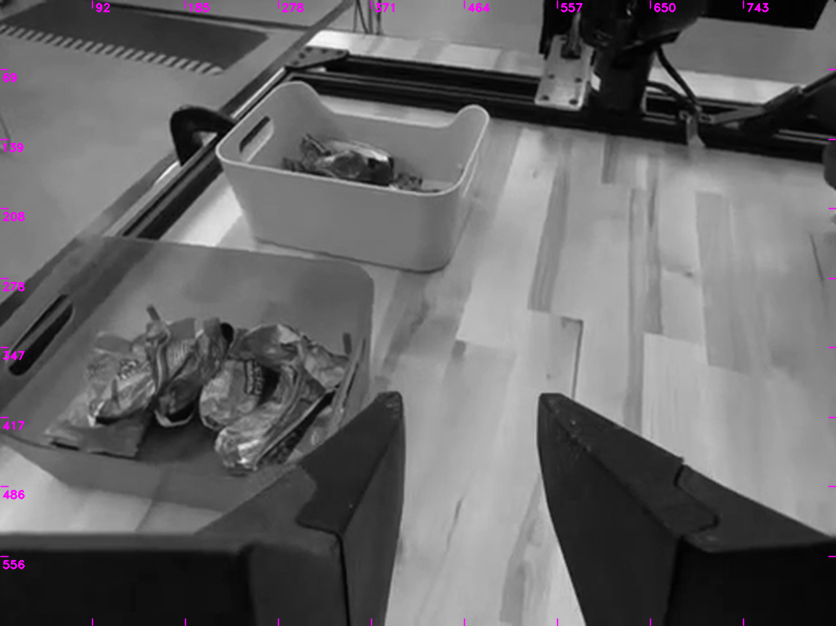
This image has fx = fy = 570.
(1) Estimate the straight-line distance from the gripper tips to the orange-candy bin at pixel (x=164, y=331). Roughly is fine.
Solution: 278 mm.
